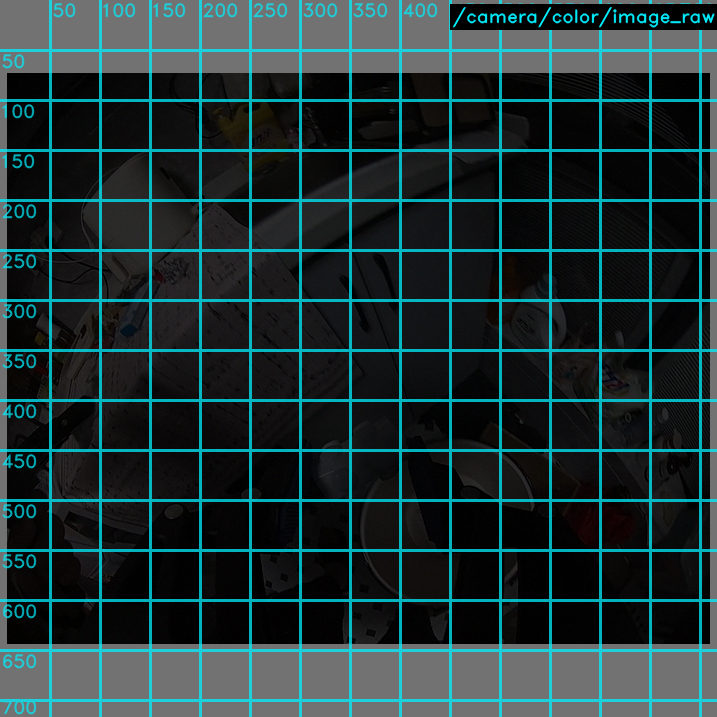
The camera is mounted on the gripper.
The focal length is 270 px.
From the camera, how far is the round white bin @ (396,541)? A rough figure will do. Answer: 39 centimetres
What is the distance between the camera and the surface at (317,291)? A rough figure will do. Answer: 36 centimetres
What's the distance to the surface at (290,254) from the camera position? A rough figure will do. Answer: 28 centimetres
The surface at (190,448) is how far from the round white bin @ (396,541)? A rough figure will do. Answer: 38 centimetres
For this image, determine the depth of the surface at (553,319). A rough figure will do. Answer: 53 centimetres
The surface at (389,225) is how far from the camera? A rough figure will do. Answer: 34 centimetres
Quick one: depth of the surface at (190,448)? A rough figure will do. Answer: 38 centimetres
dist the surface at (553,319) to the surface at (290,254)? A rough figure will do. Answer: 61 centimetres
